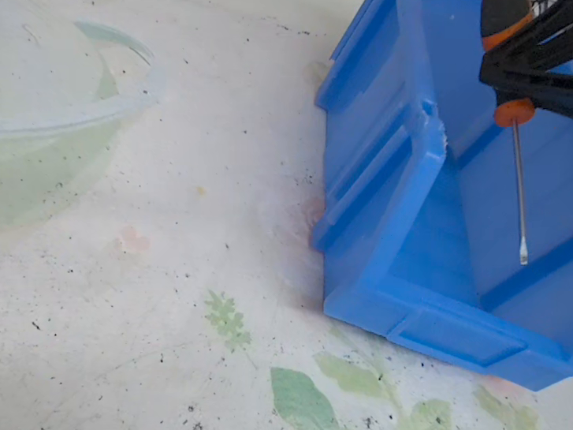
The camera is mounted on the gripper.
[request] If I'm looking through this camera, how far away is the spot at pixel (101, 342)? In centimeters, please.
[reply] 25.2 cm
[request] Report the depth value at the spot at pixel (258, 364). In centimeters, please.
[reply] 28.5 cm
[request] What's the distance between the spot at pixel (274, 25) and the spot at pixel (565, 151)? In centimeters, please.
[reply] 25.2 cm
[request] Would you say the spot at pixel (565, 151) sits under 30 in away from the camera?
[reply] yep
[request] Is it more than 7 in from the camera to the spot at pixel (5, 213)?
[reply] yep
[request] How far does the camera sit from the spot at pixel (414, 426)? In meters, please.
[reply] 0.311 m
